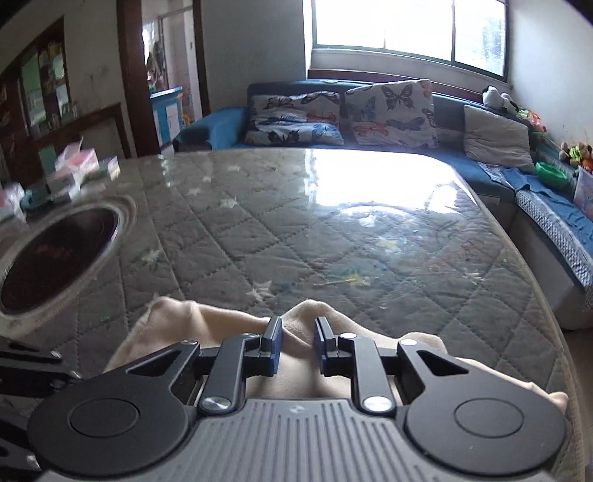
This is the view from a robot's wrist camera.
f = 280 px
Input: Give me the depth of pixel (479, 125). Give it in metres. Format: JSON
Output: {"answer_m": 1.490}
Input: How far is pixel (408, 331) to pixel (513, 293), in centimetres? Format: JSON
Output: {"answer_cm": 12.8}
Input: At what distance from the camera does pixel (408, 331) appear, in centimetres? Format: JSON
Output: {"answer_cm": 18.4}
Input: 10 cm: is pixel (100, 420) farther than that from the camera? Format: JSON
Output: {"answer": false}
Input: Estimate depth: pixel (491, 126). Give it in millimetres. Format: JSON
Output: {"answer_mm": 1454}
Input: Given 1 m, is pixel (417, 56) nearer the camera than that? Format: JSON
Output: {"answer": false}
